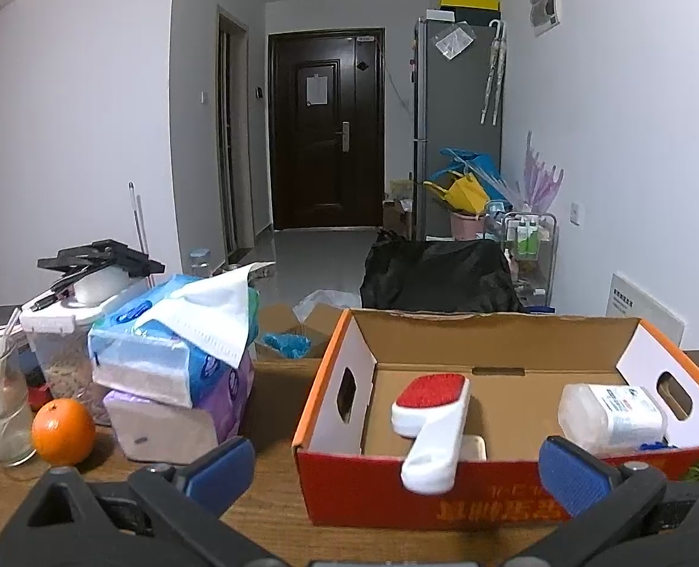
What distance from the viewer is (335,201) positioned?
4.672 metres

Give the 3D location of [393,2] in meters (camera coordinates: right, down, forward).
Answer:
(0.359, -2.895, 3.925)

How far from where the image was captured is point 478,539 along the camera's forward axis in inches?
9.98

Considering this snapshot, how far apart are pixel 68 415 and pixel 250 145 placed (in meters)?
3.905

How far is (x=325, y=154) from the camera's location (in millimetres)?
4519

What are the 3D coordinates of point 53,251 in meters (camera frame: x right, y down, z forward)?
(-2.012, -0.269, 2.555)

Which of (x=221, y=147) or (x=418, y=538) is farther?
(x=221, y=147)

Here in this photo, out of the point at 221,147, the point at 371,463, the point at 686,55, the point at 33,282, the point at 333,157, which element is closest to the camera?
the point at 371,463

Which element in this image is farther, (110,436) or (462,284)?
(462,284)

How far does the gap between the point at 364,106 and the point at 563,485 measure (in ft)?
15.196

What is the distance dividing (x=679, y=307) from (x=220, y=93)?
3.431 meters

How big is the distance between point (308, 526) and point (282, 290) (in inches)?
107.60

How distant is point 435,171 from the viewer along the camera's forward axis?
109.55 inches

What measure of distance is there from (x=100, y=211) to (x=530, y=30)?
8.827 feet

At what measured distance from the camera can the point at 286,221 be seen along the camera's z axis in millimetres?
4760

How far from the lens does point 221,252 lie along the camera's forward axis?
337.8 centimetres

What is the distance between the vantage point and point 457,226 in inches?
101.07

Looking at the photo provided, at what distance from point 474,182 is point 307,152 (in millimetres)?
2490

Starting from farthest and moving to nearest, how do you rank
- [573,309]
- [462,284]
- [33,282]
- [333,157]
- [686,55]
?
[333,157] → [33,282] → [573,309] → [462,284] → [686,55]

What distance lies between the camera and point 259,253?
3.829 meters

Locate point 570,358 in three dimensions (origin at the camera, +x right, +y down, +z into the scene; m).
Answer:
(0.241, 0.079, 0.443)

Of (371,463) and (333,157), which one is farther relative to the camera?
(333,157)

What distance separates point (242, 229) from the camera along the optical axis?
12.695 feet
